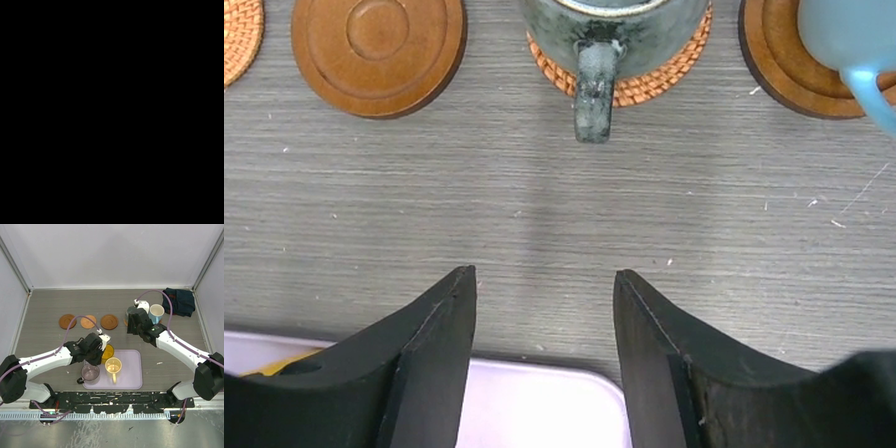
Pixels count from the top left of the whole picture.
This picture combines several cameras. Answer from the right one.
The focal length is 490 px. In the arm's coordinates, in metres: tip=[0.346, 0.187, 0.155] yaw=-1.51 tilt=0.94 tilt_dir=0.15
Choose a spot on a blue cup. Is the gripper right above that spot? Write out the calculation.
Blue cup: pixel (880, 4)
Spot straight below the gripper: (575, 265)
Offset right in the image ≈ 0.123 m
Offset up in the image ≈ 0.102 m
Image right, in the arm's axes = (cos(yaw), sin(yaw)) = (cos(-1.51), sin(-1.51)) = (0.061, -0.998)
Image up, in the arm's axes = (-sin(yaw), cos(yaw)) = (0.998, 0.061)
Move = offset right × image right + offset up × image up = 0.123 × (0.061, -0.998) + 0.102 × (0.998, 0.061) = (0.109, -0.117) m
New position = tip + move = (0.346, 0.187) + (0.109, -0.117) = (0.455, 0.070) m
Length of the move = √(0.109² + (-0.117)²) = 0.160 m
Lined up (within 0.02 m)? 0.160 ≥ 0.02, so no
